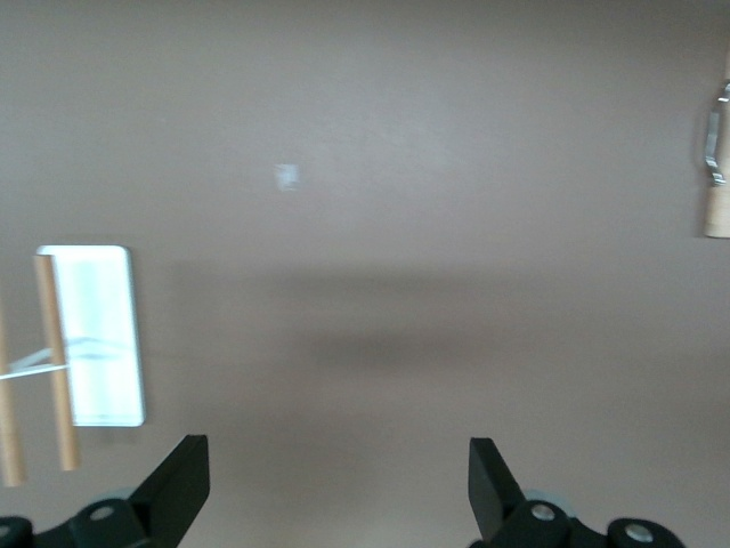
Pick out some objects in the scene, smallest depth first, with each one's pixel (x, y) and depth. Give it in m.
- wooden stick: [66, 432], 0.479 m
- white rectangular panel: [95, 290], 0.556 m

